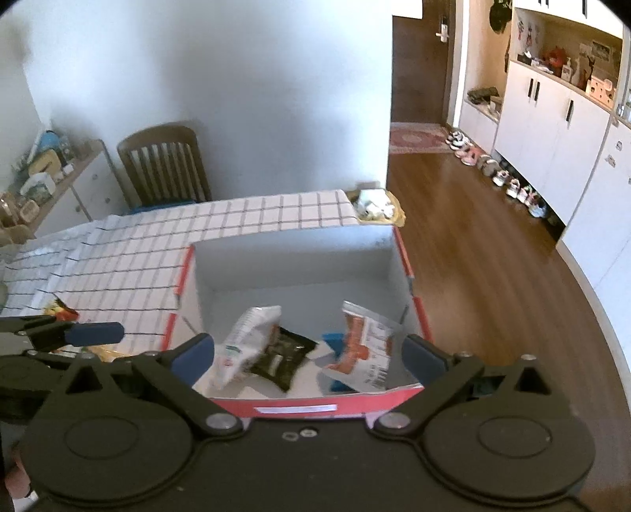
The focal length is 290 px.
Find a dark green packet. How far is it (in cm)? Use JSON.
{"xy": [283, 356], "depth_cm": 34.7}
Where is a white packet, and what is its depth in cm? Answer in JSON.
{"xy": [246, 342], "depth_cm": 33.5}
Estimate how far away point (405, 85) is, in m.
2.283
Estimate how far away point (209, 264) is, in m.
0.411
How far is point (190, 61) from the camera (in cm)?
84.2
